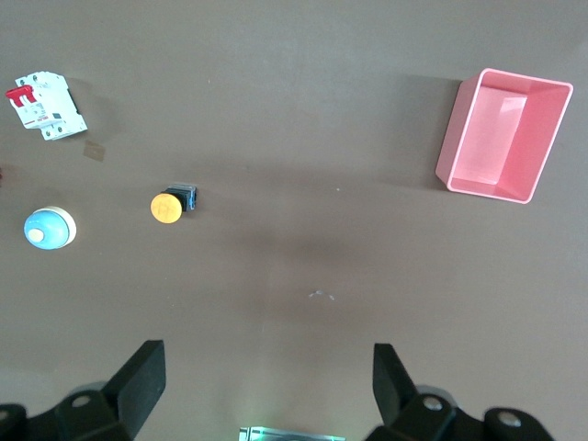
the pink box depth value (meters): 0.478
width of the yellow button (meters): 0.039
the yellow button distance from lens (meters): 0.450
